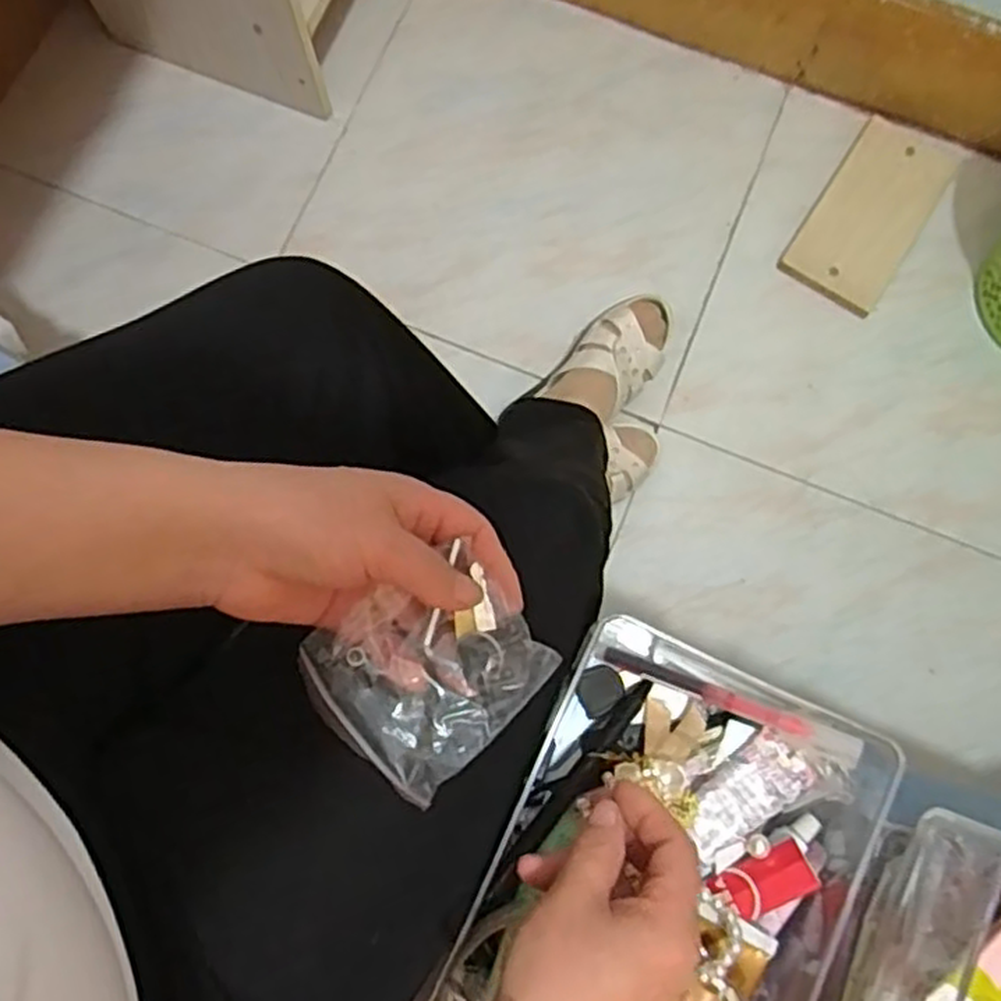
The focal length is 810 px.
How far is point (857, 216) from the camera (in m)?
0.954
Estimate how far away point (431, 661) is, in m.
0.341
